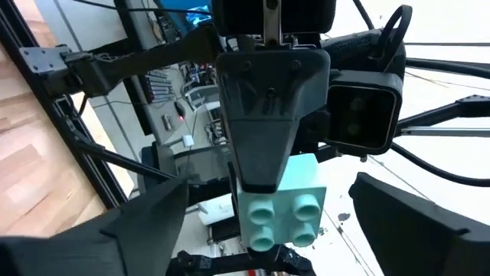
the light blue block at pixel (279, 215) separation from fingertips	2.3 centimeters
